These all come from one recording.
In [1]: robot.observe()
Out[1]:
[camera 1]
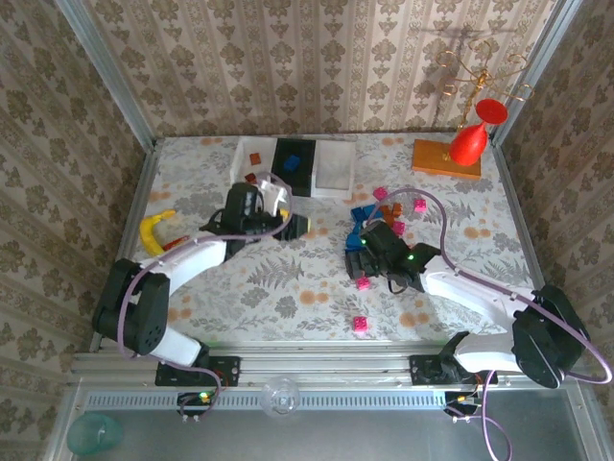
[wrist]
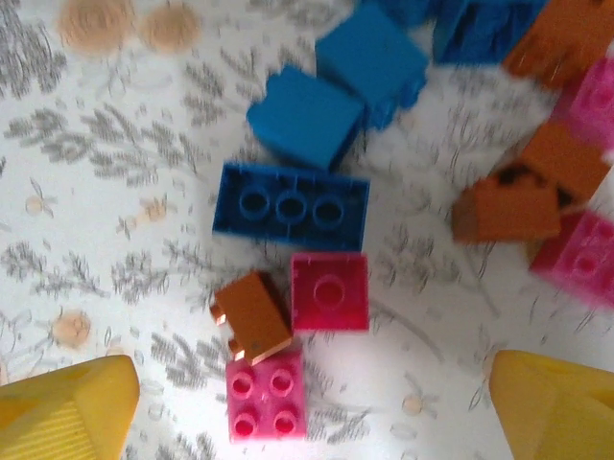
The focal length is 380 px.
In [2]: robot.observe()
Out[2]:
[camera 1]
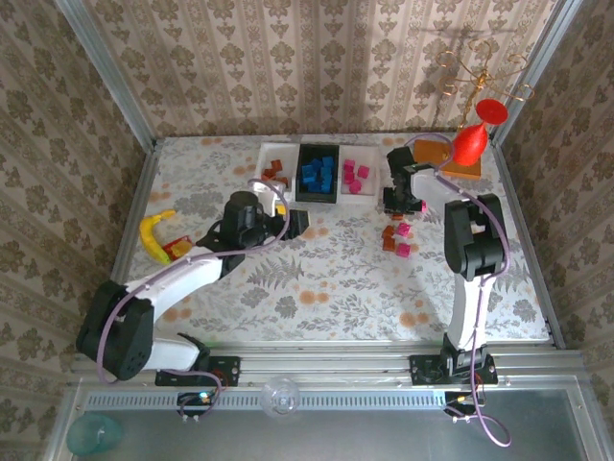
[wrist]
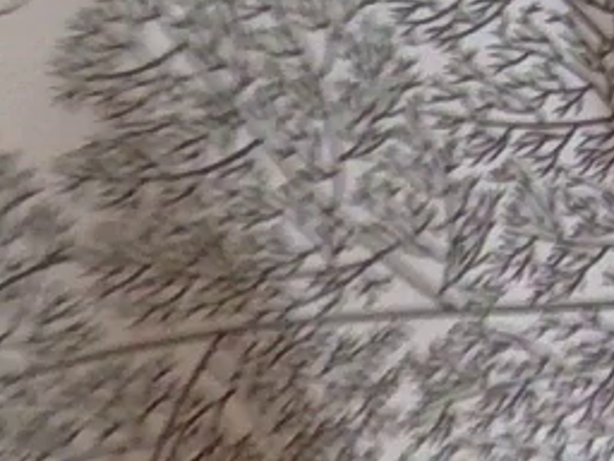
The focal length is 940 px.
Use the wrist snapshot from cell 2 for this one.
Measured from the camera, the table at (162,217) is 10.3 cm away.
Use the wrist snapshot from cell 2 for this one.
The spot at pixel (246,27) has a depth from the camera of 10.3 cm.
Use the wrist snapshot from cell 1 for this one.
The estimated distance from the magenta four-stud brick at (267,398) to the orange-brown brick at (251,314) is 3.6 cm.
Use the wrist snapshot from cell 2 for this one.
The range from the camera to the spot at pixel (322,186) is 10.5 cm.
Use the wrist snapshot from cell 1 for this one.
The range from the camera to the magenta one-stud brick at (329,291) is 15.4 cm.
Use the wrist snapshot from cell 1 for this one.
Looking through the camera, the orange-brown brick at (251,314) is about 14.5 cm away.
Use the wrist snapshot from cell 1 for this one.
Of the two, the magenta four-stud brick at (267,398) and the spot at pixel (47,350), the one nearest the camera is the magenta four-stud brick at (267,398).
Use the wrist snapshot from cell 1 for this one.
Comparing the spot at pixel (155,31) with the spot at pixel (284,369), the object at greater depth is the spot at pixel (155,31).
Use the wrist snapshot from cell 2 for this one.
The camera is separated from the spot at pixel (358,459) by 10.8 cm.
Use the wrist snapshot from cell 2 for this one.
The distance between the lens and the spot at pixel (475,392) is 10.9 cm.
